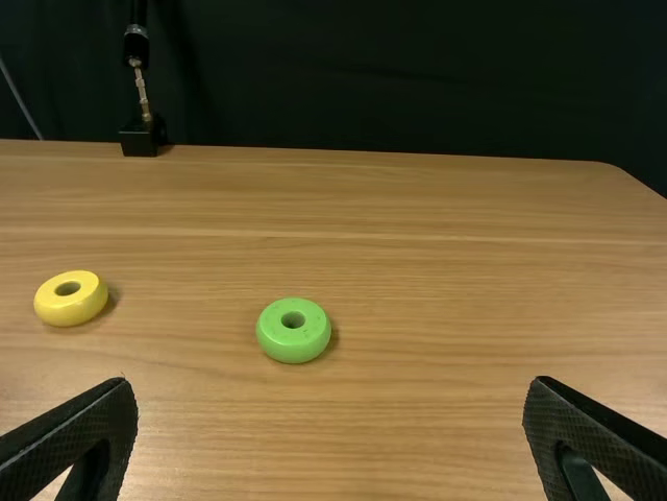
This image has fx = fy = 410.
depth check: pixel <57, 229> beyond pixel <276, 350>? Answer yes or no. Yes
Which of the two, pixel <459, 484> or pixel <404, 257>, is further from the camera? Pixel <404, 257>
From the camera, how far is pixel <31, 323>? Approx. 30.1 centimeters
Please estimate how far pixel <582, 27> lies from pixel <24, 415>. Approx. 75.4 centimeters
